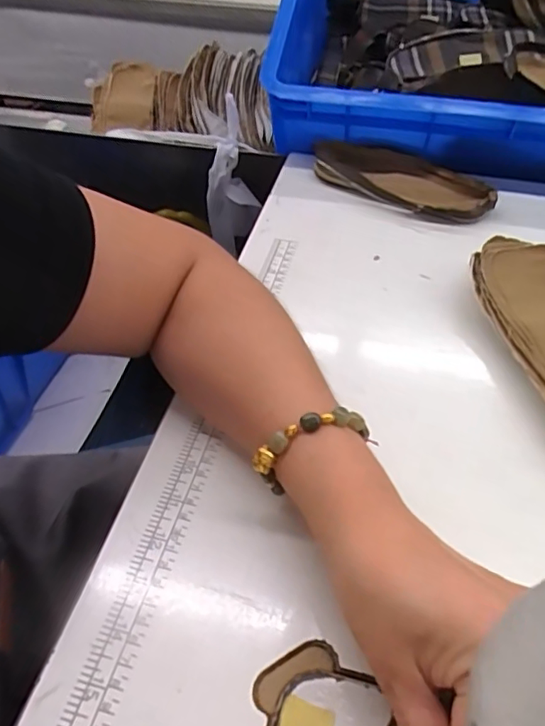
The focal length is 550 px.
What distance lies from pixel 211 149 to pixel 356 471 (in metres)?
0.480

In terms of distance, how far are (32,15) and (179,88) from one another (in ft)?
1.289

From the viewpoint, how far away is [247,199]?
655mm

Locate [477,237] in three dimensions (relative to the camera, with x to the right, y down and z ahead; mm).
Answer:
(193, -118, 514)

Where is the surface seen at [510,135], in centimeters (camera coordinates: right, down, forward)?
(23.9, -22.8, 54.8)

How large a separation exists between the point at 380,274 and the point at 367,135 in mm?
198

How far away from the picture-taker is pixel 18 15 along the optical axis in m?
0.912

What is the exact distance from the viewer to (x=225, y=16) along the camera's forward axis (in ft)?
2.807

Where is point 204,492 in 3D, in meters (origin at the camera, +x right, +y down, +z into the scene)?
(-0.041, 0.078, 0.331)

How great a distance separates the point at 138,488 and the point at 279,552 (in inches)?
3.73

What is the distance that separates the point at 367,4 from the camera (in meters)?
0.718

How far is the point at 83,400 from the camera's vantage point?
819 millimetres

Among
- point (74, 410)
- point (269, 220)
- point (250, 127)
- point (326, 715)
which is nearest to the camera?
point (326, 715)

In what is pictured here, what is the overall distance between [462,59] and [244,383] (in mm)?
513

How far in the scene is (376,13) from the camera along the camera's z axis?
2.362 feet

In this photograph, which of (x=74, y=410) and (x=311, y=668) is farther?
(x=74, y=410)

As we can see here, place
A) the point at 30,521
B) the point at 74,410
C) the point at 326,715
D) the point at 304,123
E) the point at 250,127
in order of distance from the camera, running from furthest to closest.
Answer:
the point at 74,410, the point at 250,127, the point at 304,123, the point at 30,521, the point at 326,715

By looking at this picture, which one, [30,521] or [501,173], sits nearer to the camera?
[30,521]

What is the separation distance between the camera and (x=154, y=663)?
0.268 metres

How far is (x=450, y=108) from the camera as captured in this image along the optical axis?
0.537m

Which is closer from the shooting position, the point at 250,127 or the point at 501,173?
the point at 501,173

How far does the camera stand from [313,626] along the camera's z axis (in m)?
0.280

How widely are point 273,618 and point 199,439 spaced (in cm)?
12.1
